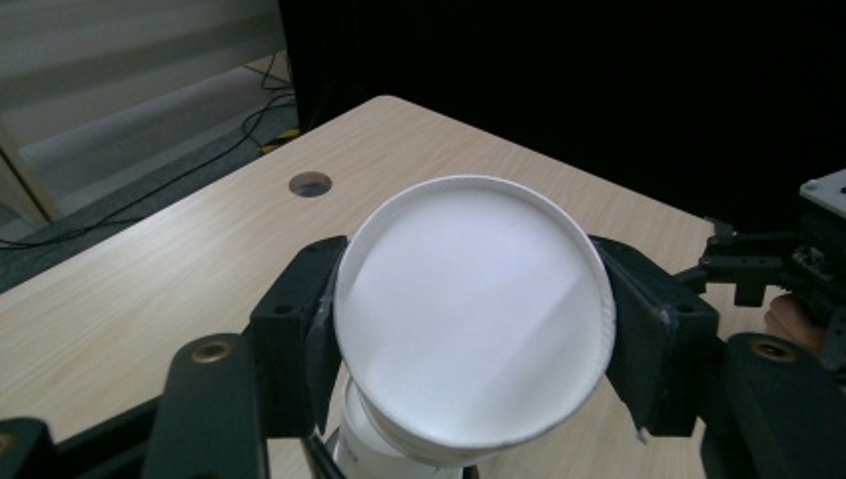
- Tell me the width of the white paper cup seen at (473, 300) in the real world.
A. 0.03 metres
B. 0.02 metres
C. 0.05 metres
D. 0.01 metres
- C
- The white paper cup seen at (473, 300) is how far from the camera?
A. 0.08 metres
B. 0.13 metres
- A
